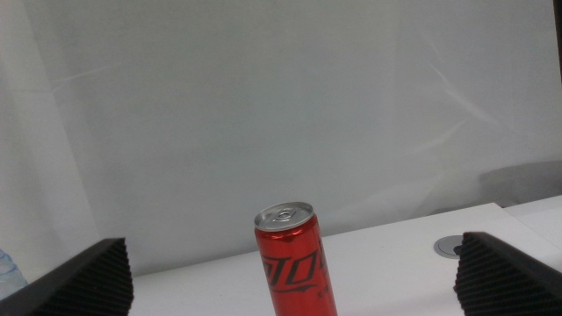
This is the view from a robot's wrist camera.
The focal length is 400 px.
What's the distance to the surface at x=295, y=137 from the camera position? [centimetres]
I'd say 57.6 centimeters.
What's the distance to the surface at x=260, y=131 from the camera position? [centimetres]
I'd say 57.0 centimeters.
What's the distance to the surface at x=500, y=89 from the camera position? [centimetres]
I'd say 59.2 centimeters.
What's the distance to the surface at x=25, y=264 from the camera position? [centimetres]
I'd say 60.5 centimeters.
